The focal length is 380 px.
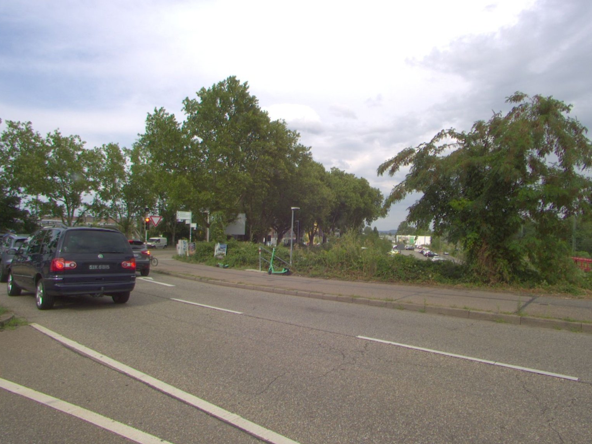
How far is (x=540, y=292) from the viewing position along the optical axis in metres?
10.3

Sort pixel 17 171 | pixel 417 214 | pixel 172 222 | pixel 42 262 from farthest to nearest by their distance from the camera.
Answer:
pixel 172 222 > pixel 17 171 > pixel 417 214 > pixel 42 262

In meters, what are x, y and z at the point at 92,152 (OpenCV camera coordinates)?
(-30.05, -9.84, 57.68)

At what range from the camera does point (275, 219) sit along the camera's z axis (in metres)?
66.8

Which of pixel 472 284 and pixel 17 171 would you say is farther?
pixel 17 171

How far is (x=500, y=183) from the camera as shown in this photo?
35.9 ft

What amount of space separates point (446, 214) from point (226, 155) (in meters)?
35.3

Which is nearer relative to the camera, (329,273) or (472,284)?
(472,284)

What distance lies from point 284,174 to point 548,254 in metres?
38.1

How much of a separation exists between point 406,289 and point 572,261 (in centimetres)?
481

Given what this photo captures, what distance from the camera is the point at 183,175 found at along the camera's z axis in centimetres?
4413

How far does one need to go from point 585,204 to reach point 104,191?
212 ft

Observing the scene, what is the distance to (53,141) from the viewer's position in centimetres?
5436

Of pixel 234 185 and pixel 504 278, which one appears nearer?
pixel 504 278

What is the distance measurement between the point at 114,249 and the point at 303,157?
202 ft

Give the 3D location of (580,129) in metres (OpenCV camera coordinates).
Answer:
(6.97, -2.17, 9.11)

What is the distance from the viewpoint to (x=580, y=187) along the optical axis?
9.56 m

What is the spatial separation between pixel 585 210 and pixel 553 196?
0.96m

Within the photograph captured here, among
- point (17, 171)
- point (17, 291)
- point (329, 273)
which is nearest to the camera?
point (17, 291)

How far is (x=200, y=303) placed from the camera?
30.8 feet

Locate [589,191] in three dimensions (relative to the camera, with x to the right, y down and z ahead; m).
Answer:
(8.54, -0.86, 10.74)

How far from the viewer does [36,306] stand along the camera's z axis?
27.2 feet

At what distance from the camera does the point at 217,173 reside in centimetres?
5415
